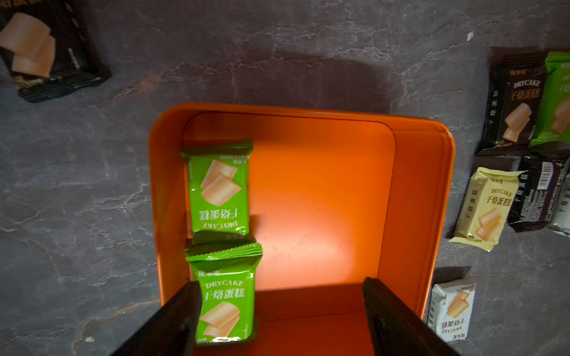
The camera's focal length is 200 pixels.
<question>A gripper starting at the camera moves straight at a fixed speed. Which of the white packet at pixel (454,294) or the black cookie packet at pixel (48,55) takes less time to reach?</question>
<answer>the black cookie packet</answer>
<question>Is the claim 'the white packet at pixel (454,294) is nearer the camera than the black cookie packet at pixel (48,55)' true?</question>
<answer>no</answer>
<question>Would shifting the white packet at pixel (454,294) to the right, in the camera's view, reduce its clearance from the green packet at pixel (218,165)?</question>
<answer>no</answer>
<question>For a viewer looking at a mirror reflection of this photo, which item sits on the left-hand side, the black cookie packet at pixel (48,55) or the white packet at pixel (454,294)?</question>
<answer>the white packet</answer>
